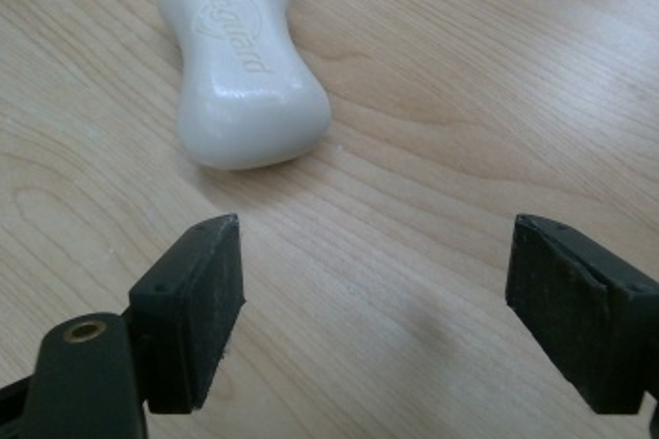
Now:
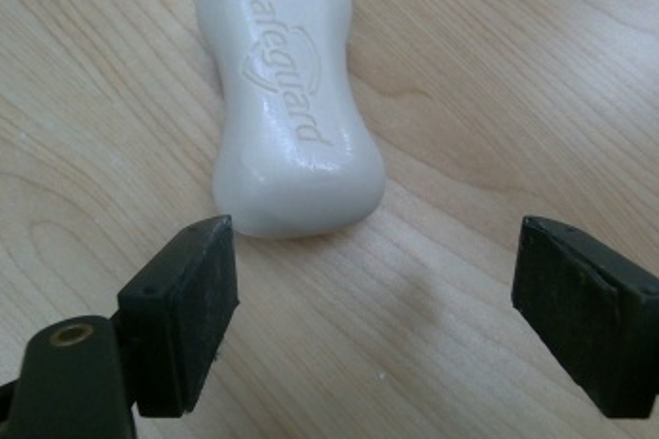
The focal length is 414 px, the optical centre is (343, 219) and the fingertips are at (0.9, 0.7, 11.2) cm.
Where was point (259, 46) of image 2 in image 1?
[207, 8]
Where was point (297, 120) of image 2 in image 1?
[244, 58]
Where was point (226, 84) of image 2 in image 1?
[183, 43]
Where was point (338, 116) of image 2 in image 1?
[280, 54]
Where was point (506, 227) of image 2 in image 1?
[452, 151]
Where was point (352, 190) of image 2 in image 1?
[299, 112]
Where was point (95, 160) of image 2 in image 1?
[74, 134]
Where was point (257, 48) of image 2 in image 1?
[206, 10]
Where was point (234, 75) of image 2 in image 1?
[188, 33]
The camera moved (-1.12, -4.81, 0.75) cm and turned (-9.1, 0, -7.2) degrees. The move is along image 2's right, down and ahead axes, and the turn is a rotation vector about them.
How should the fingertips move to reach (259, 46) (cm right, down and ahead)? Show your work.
Match in image 1: (207, 8)
Lens distortion: small
With the camera's turn undone = (207, 8) rotated by (9.1, 0, 7.2) degrees = (227, -101)
Disparity in y = -101 - 46 = -147 px
Pixels from centre = -101 - 219 = -320 px
Depth = (focal length * move down - pixels from centre * move ahead) / disparity = (414 * (-4.81) - (-320) * 0.75) / (-147) = (-1991.34 - (-240)) / (-147) = -1751.34 / (-147) = 11.9 cm
Right of the camera = (x - centre x) * depth / focal length = (259 - 343) * 11.9 / 414 = -2.4 cm
Down from the camera = (y - centre y) * depth / focal length = (46 - 219) * 11.9 / 414 = -5.0 cm
From the fingertips = (right, down, depth) - fingertips = (-2.4, -5.0, 11.9) - (0.9, 0.7, 11.2) = (-3.3, -5.7, 0.7) cm
Between the fingers? no
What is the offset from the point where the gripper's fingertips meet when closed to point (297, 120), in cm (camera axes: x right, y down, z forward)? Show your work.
Match in image 1: (244, 58)
Lens distortion: small
With the camera's turn undone = (244, 58) rotated by (9.1, 0, 7.2) degrees = (263, -36)
Disparity in y = -36 - 120 = -156 px
Pixels from centre = -36 - 219 = -255 px
Depth = (focal length * move down - pixels from centre * move ahead) / disparity = (414 * (-4.81) - (-255) * 0.75) / (-156) = (-1991.34 - (-191.25)) / (-156) = -1800.09 / (-156) = 11.5 cm
Right of the camera = (x - centre x) * depth / focal length = (297 - 343) * 11.5 / 414 = -1.3 cm
Down from the camera = (y - centre y) * depth / focal length = (120 - 219) * 11.5 / 414 = -2.8 cm
From the fingertips = (right, down, depth) - fingertips = (-1.3, -2.8, 11.5) - (0.9, 0.7, 11.2) = (-2.2, -3.5, 0.3) cm
Between the fingers? no
